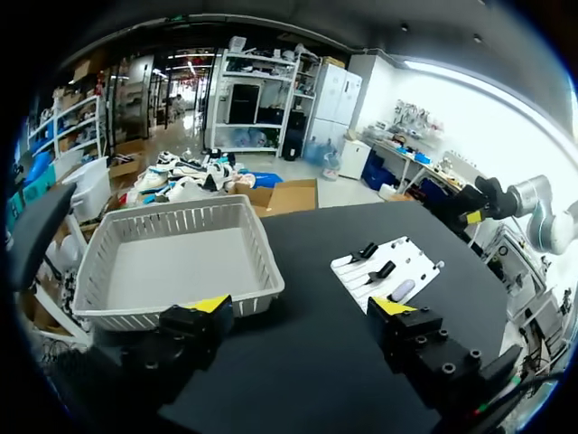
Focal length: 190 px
camera-nearest of point column 258, row 244 and the board at column 411, row 258 = point column 258, row 244
point column 443, row 303 camera depth = 34.4 centimeters
point column 301, row 165 z distance from camera = 310.0 centimeters
point column 190, row 289 camera range = 27.3 centimeters
point column 222, row 131 observed depth = 261.7 centimeters
camera depth of point column 291, row 276 = 34.7 centimeters
point column 253, row 319 range from camera = 26.4 centimeters
